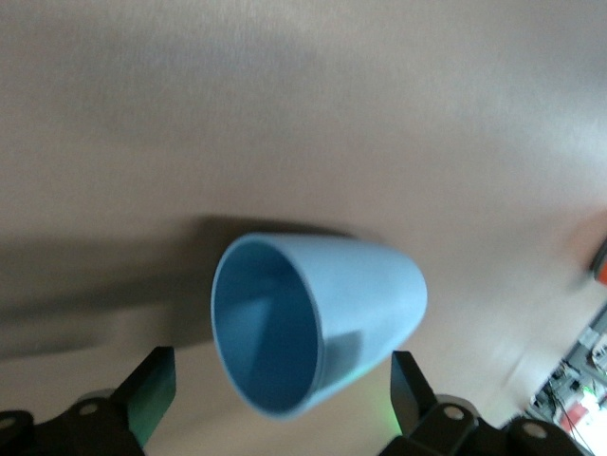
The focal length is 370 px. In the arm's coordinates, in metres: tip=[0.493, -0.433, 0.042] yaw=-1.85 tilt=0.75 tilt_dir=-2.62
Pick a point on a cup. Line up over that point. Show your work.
Cup: at (285, 351)
Spot straight below the gripper: (248, 323)
Error right in the image: about 0.014 m
Error up in the image: about -0.018 m
Image right, in the arm's axes = (cos(yaw), sin(yaw)) = (cos(-1.85), sin(-1.85)) = (-0.276, -0.961)
Image up, in the arm's axes = (-sin(yaw), cos(yaw)) = (0.961, -0.276)
Move = error right * image right + error up * image up = 0.014 * (-0.276, -0.961) + (-0.018) * (0.961, -0.276) = (-0.021, -0.008) m
Goal = tip + move = (0.493, -0.433) + (-0.021, -0.008) = (0.472, -0.441) m
Length of the move = sqrt((-0.021)^2 + (-0.008)^2) = 0.022 m
Lined up before the move (within 0.02 m)? 0.022 >= 0.02, so no
